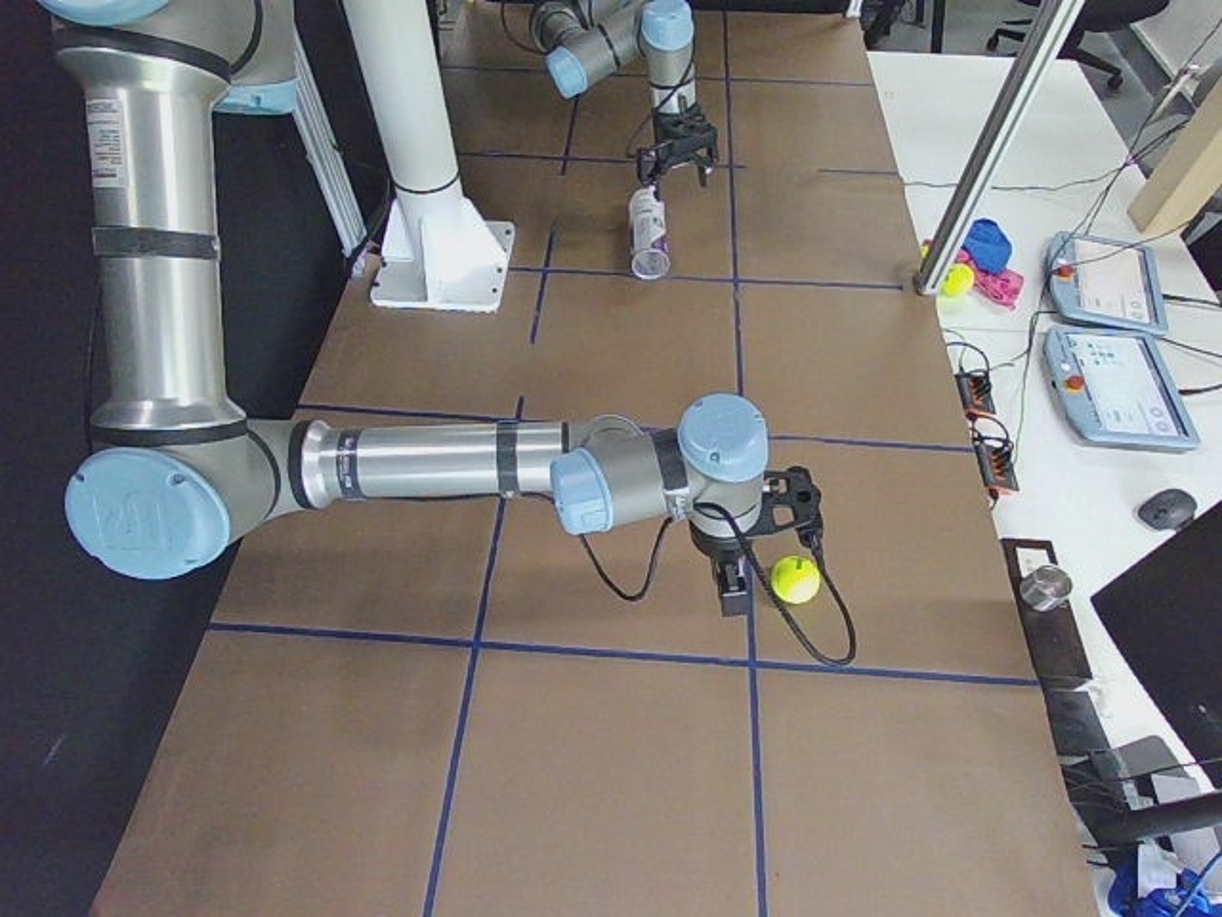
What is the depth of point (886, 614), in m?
1.05
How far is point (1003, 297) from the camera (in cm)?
156.8
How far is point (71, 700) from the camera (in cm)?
90.2
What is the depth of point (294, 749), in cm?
93.9
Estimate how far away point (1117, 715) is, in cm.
105.9
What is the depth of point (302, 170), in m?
1.36
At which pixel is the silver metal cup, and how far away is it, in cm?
(1043, 587), 108.0 cm
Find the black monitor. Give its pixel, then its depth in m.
(1165, 610), 0.883 m
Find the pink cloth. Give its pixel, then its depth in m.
(1005, 287), 1.571 m
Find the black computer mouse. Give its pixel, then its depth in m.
(1171, 507), 1.243 m
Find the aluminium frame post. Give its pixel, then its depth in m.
(1043, 41), 1.029 m
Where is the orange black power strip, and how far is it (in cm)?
(995, 457), 128.6 cm
